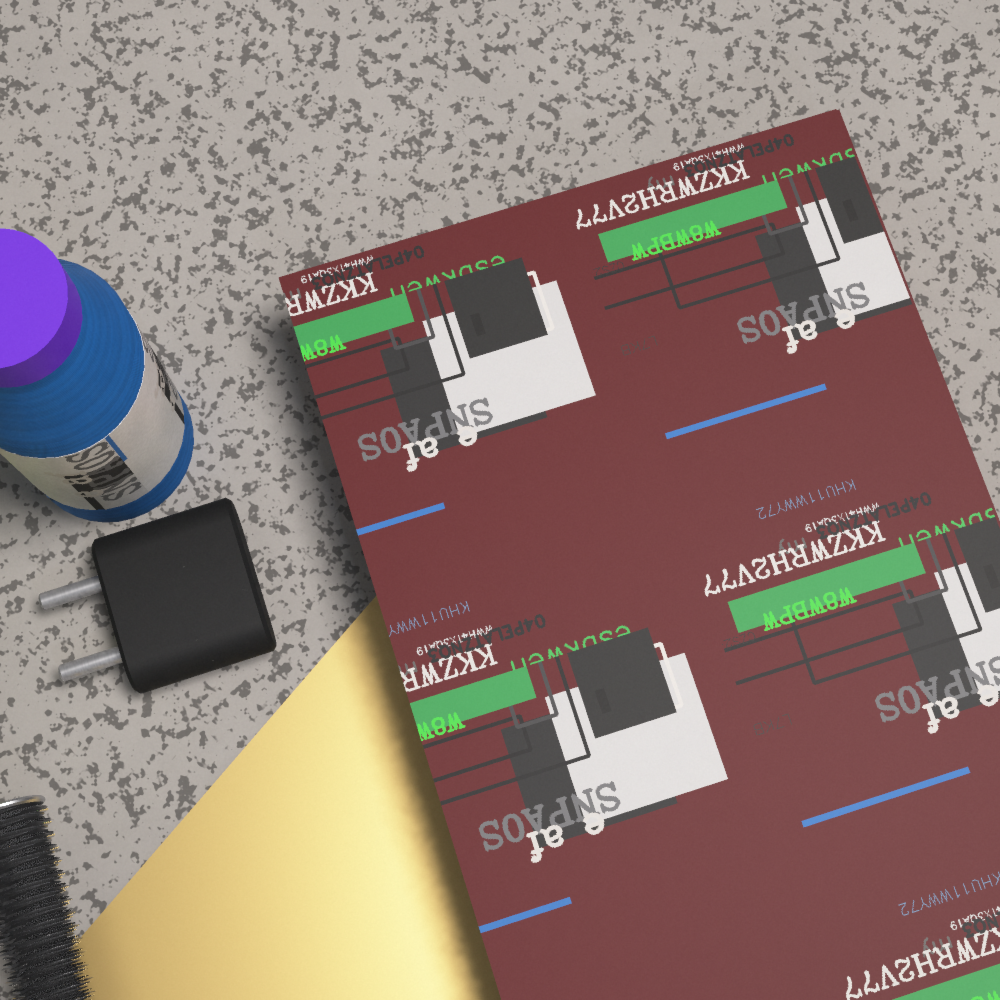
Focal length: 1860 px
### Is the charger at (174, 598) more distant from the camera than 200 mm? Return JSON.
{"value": true}

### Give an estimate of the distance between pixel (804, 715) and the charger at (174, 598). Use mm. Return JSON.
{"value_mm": 156}

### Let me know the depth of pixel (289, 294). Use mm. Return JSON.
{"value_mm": 458}

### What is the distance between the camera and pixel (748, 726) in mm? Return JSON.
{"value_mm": 433}

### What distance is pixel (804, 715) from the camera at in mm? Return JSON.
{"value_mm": 434}

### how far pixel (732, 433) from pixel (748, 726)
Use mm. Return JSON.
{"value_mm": 71}

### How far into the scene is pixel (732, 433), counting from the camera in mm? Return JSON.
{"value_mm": 449}

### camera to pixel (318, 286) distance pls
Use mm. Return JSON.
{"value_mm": 459}

